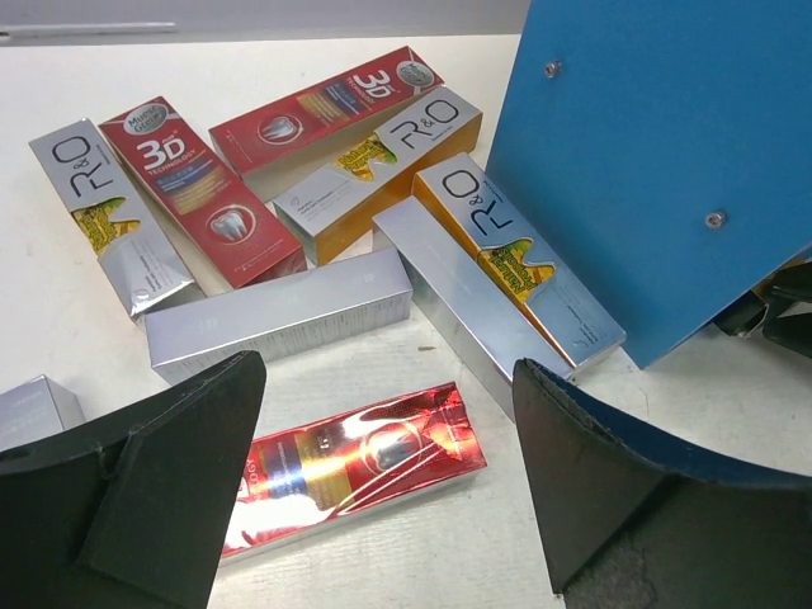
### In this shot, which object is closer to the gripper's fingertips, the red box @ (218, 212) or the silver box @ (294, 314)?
silver box

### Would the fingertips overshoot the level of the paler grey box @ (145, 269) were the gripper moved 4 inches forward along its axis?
No

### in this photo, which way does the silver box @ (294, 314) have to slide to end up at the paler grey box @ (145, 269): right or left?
left

